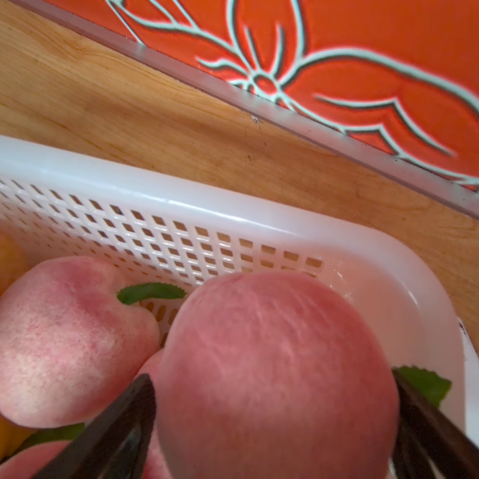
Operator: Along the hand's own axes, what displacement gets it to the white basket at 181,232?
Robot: 4.2 cm to the left; 3.2 cm up; 5.1 cm forward
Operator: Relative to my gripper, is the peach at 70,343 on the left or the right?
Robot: left
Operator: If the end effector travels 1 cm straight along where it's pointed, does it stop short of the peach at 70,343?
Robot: yes
